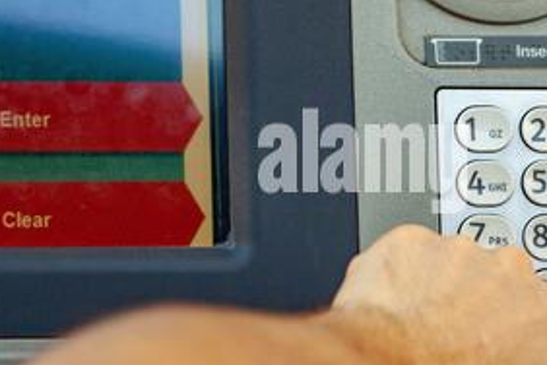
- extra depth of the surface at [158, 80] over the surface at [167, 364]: 21.9 cm
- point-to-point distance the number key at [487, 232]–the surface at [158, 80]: 11.9 cm
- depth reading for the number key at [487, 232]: 76.8 cm
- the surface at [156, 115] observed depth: 75.8 cm
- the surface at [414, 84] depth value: 77.1 cm
